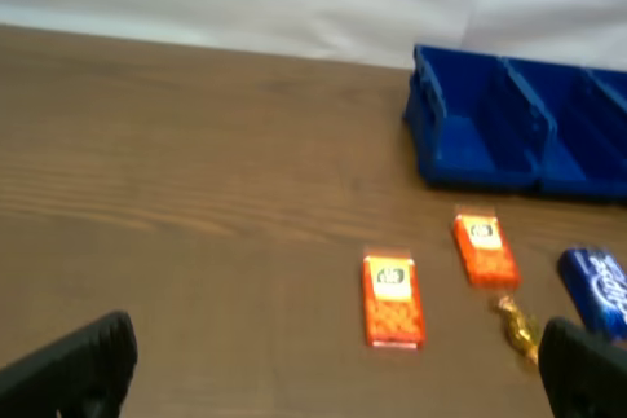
Operator: Which side of the image would the gold candy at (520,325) move toward on its way to the orange box at (391,281), the left or the right?
Robot: left
Operator: which way does the gold candy move in the image to get to the blue tray at (525,126), up or down?
Robot: up
Operator: Is the orange box at (391,281) positioned on the right or on the left of the blue tray at (525,126), as seen in the image?
Robot: left
